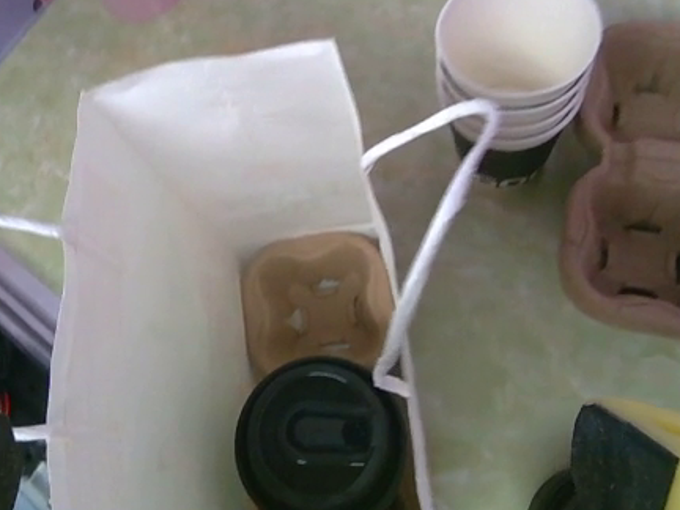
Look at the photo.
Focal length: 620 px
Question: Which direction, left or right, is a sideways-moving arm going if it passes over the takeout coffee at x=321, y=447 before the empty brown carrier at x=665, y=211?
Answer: Right

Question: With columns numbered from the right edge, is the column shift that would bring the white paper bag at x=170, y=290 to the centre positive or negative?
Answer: Negative

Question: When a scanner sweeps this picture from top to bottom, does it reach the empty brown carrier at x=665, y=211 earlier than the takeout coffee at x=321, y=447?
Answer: Yes

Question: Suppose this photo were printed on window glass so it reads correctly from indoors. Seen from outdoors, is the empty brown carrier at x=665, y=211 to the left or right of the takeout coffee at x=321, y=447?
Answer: Left

